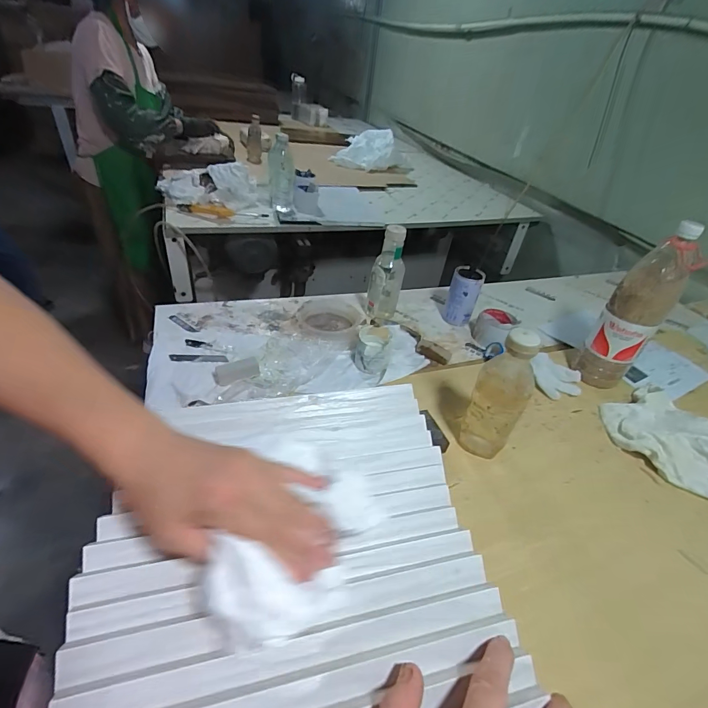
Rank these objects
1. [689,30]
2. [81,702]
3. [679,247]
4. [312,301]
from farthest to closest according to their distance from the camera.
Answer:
[689,30], [312,301], [679,247], [81,702]

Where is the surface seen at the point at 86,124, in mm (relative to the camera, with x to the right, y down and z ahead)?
(-920, -788, 1340)

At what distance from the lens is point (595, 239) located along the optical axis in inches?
52.01

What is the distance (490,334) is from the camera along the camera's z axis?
837 millimetres

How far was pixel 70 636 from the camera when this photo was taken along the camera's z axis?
0.238 meters

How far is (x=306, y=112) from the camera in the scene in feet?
7.775

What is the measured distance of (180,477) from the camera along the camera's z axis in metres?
0.259

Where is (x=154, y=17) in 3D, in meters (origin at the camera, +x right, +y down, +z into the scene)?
(-0.892, -1.505, 1.741)

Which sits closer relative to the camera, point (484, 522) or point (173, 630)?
point (173, 630)

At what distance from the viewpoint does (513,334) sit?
18.89 inches

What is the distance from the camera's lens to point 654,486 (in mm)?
586

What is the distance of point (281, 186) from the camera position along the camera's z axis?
1.194m

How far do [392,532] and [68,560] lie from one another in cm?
135.1

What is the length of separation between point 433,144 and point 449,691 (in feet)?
7.636

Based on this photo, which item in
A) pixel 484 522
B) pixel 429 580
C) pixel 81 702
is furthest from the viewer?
pixel 484 522

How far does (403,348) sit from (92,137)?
1380 millimetres

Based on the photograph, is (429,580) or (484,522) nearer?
(429,580)

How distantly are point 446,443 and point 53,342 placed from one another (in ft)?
1.600

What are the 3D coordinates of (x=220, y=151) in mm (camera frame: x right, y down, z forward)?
(-508, -772, 1484)

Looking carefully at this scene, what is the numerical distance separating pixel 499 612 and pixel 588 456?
0.428m

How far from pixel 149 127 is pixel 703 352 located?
5.584 feet

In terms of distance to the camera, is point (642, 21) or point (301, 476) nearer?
point (301, 476)

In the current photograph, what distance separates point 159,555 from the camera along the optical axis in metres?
0.278
